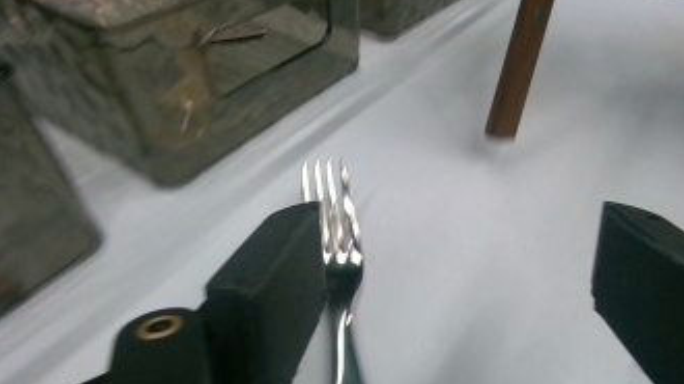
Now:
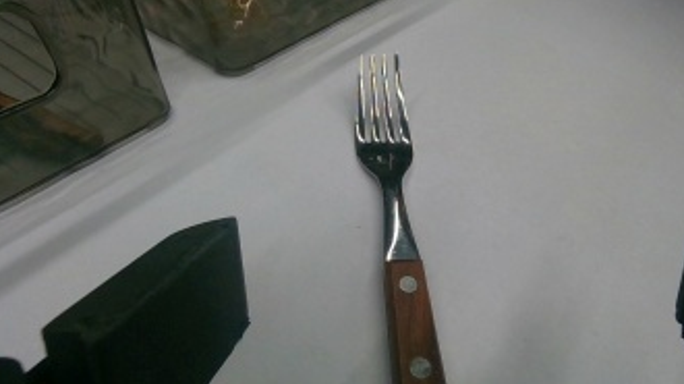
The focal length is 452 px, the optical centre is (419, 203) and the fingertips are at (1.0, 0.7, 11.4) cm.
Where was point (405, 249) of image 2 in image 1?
out of view
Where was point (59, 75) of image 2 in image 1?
out of view
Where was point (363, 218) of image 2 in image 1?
[310, 356]
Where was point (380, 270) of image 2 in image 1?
out of view
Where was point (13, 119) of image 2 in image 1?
out of view
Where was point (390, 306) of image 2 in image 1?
out of view
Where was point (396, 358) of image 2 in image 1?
out of view
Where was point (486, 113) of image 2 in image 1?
[439, 211]
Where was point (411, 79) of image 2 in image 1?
[362, 177]
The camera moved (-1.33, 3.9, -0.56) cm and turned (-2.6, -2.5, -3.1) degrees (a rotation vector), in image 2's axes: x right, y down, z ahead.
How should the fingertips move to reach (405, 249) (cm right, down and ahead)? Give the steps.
Match in image 1: out of view, so can't triangulate
Estimated depth ≈ 15.6 cm
Right of the camera = (x − centre x) × depth ÷ focal length = (405 − 419) × 15.6 ÷ 452 = -0.5 cm
Down from the camera = (y − centre y) × depth ÷ focal length = (249 − 203) × 15.6 ÷ 452 = 1.6 cm
Offset = (right, down, depth) − fingertips = (-0.5, 1.6, 15.6) − (1.0, 0.7, 11.4) = (-1.5, 0.9, 4.2) cm
Between the fingers? no
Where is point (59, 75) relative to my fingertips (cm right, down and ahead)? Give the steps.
Match in image 1: out of view, so can't triangulate
Estimated depth ≈ 14.7 cm
Right of the camera ≈ -11.9 cm
Down from the camera ≈ -4.2 cm
Offset = (right, down, depth) − fingertips = (-11.9, -4.2, 14.7) − (1.0, 0.7, 11.4) = (-12.9, -4.9, 3.3) cm
Between the fingers? no
